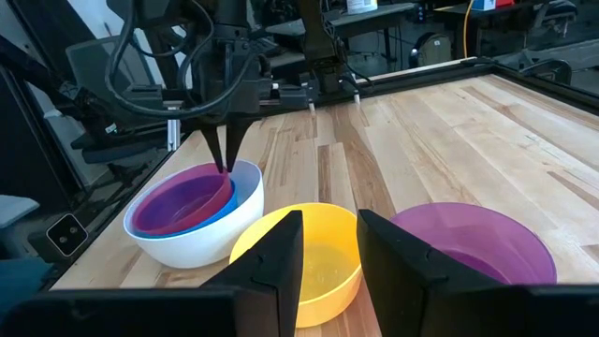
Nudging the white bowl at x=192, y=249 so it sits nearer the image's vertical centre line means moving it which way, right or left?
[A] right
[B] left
[A] right
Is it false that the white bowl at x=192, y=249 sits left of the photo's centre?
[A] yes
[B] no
[B] no
